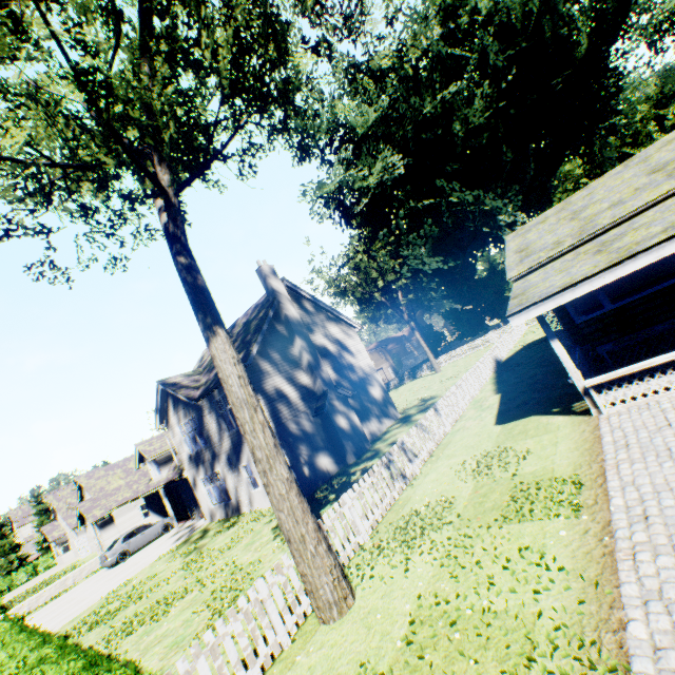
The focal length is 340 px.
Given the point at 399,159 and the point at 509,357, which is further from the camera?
the point at 399,159

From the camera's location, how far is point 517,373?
18.4 m

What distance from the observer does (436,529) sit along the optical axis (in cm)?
763

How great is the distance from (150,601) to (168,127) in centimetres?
1580

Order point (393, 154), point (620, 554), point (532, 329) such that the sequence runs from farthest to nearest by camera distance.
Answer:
1. point (393, 154)
2. point (532, 329)
3. point (620, 554)

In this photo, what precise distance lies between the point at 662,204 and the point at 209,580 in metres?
18.7

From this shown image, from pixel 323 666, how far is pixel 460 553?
3.02 m

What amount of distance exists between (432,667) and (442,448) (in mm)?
8669

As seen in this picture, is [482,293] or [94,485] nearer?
[94,485]

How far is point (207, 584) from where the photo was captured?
11453 millimetres

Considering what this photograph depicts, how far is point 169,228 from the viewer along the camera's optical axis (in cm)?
846

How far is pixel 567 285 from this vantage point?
8.45m

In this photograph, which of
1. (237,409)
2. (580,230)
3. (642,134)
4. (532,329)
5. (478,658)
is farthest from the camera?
(642,134)

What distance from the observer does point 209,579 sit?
466 inches

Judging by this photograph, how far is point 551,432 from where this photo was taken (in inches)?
373

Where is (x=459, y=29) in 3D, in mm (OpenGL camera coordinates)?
(11595, 29364, -32125)

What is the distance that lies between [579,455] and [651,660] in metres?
4.89

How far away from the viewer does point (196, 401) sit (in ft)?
62.2

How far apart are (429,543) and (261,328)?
42.5 ft

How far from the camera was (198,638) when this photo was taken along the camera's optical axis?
823 cm

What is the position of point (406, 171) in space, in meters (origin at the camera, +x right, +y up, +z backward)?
(7.61, 18.29, -37.16)

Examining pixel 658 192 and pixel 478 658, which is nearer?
pixel 478 658

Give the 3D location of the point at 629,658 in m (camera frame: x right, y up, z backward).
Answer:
(3.05, -3.36, -3.53)
